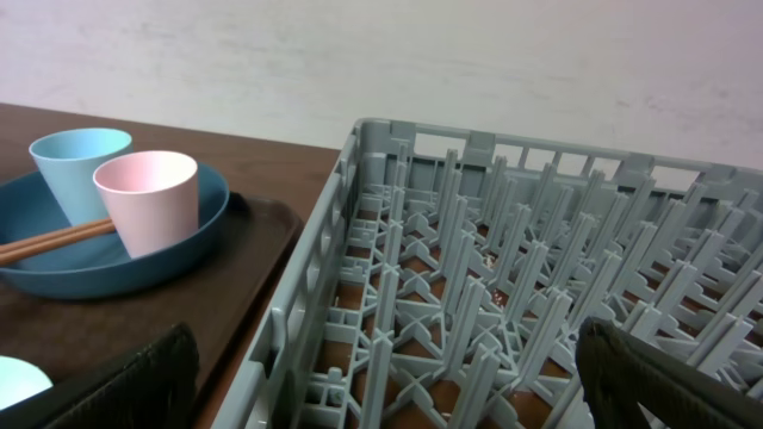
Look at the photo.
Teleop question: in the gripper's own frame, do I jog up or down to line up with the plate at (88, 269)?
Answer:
In the gripper frame, the vertical direction toward the plate at (88, 269) is down.
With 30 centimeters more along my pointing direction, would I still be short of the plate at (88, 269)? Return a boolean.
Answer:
False
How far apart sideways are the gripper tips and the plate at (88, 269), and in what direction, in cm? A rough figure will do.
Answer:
For the plate at (88, 269): 20 centimeters to the left.
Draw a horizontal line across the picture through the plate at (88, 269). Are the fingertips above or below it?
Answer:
The fingertips appear below the plate at (88, 269) in the picture.
